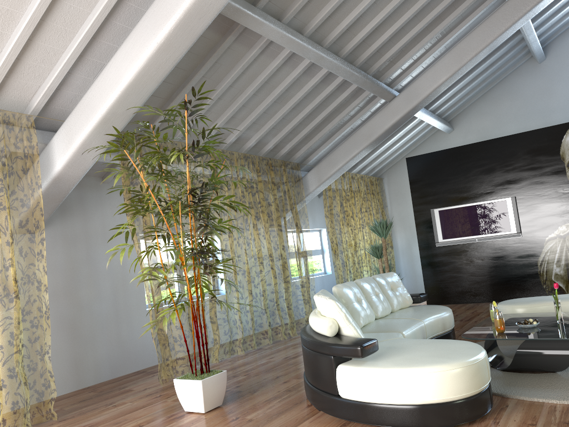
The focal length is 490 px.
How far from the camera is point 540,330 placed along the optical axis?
382 cm

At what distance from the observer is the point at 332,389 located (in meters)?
3.25

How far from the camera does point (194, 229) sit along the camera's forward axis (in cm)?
397

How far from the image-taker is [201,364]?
3.90 m

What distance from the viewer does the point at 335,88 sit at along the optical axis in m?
6.55

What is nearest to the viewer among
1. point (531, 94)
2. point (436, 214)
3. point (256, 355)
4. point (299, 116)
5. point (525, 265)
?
point (256, 355)

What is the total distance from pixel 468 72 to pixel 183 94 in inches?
216

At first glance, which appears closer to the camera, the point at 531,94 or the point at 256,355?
the point at 256,355

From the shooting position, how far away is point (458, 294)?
8217mm

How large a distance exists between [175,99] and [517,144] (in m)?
5.46

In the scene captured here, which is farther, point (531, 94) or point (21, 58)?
point (531, 94)

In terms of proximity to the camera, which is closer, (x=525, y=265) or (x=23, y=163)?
(x=525, y=265)

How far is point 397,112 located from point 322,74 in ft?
5.21

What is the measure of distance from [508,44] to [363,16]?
3822 millimetres

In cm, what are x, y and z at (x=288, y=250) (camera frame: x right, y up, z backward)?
(9, -88, -1179)

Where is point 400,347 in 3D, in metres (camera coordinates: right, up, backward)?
(0.82, -0.94, -3.46)

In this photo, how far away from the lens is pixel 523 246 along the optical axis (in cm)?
768

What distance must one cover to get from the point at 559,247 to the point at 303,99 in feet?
14.7

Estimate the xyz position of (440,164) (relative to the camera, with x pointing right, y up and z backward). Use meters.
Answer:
(2.67, 0.83, -8.40)

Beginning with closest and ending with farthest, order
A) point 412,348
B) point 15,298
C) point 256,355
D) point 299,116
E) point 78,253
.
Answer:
point 412,348 < point 78,253 < point 256,355 < point 299,116 < point 15,298

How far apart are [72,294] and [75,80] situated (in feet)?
7.44

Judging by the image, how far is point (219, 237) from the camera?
3663 mm

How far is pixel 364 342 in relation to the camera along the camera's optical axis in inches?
123
